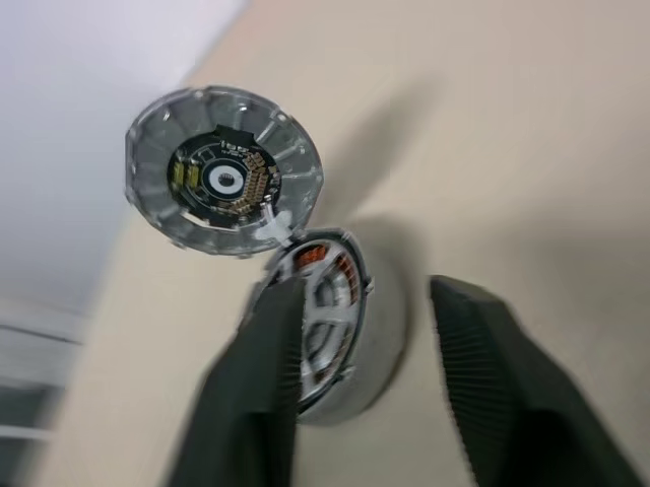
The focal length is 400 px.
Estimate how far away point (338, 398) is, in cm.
15.6
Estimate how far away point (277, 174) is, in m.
0.19
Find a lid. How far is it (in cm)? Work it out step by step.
Location: (224, 169)
Edges: (126, 170), (321, 170)
Size in the image = 321 - 126 = 195 px
Physical size ≈ 8.8 cm
Distance = focal length · physical size / size in the image = 400 · 8.8 / 195 = 18.1 cm
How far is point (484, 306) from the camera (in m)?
0.07
